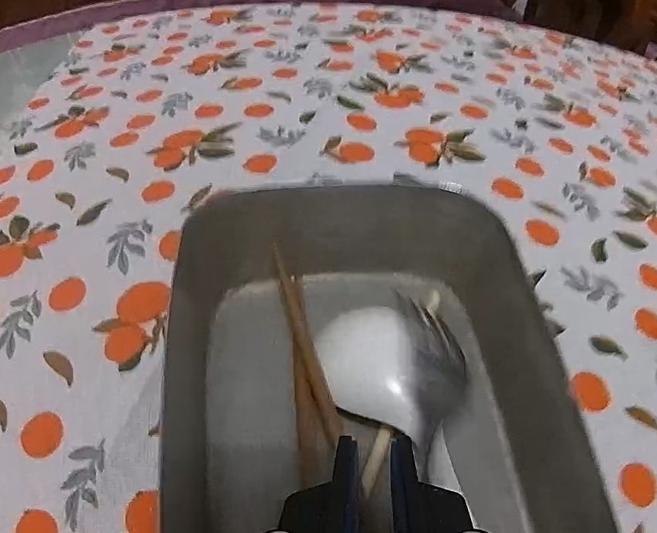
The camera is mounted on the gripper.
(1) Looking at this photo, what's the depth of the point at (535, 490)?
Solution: 5.7 in
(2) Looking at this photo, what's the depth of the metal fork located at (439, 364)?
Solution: 6.6 in
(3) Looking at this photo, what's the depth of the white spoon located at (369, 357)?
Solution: 6.5 in
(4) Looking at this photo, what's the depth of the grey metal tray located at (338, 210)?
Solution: 7.6 in
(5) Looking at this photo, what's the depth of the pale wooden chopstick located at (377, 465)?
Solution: 6.0 in
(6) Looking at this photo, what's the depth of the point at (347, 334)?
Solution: 6.8 in
